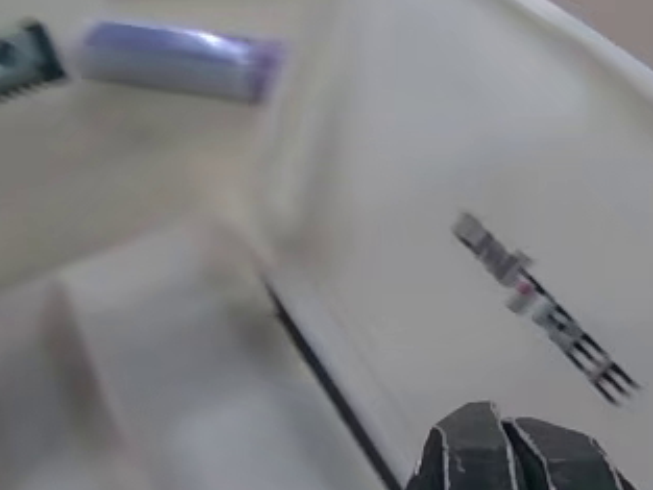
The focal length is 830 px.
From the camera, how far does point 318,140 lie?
22.5 centimetres

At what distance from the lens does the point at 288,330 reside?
0.731 ft

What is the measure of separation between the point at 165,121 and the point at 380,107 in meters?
0.125

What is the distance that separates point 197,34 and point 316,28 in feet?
0.349

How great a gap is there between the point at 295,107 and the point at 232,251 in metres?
0.048

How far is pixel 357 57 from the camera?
213mm

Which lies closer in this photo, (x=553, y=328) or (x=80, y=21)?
(x=553, y=328)

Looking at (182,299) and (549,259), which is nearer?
(549,259)

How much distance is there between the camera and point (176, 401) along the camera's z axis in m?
0.211

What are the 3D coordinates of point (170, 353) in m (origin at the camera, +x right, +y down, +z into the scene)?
(-0.041, 0.029, 0.223)

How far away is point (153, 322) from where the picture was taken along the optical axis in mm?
233

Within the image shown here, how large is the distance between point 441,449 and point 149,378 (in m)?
0.152

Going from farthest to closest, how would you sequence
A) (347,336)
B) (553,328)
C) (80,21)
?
(80,21)
(347,336)
(553,328)

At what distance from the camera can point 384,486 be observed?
18.4 centimetres

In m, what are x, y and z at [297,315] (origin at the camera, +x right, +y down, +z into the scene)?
(-0.007, 0.019, 0.224)

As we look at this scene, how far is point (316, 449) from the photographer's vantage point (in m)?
0.195

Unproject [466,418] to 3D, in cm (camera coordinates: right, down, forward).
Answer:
(1.5, 1.9, 8.8)

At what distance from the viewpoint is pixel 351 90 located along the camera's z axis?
215 mm

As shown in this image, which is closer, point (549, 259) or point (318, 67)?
point (549, 259)

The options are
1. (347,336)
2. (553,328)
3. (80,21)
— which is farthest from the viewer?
(80,21)

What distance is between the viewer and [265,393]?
0.687ft

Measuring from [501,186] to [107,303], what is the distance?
12.2 cm

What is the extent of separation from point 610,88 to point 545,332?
0.049 meters
